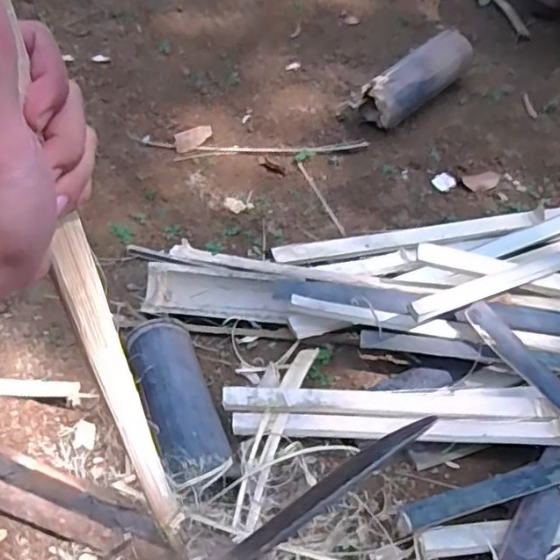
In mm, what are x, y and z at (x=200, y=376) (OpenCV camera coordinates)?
(-106, 129, 762)

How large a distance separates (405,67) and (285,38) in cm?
36.3

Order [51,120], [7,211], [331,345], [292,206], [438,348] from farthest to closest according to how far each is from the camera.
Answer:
[292,206] → [331,345] → [438,348] → [51,120] → [7,211]

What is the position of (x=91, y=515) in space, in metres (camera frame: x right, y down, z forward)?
(-0.209, 0.262, 0.631)

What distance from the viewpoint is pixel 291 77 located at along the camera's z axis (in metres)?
1.363

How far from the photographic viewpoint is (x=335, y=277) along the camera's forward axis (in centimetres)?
92.5

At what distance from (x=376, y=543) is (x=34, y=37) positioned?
653 mm

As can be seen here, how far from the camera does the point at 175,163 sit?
1.144 m

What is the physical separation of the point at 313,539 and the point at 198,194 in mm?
652

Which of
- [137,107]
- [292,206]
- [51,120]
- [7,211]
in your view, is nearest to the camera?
[7,211]

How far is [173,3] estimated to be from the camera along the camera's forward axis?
1.569 meters

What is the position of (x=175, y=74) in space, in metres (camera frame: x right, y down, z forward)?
(-0.238, -0.465, 1.337)

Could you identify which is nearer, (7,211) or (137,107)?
(7,211)

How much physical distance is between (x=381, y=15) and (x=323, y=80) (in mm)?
363

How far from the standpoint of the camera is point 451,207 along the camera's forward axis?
44.98 inches

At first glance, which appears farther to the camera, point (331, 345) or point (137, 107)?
point (137, 107)

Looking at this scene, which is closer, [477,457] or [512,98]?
[477,457]

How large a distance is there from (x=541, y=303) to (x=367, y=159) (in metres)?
0.490

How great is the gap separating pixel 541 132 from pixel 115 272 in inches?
37.34

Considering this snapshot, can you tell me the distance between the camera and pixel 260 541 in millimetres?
333

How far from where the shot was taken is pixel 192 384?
2.472 ft

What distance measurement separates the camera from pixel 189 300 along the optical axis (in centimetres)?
90.1

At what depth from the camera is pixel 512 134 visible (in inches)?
49.89
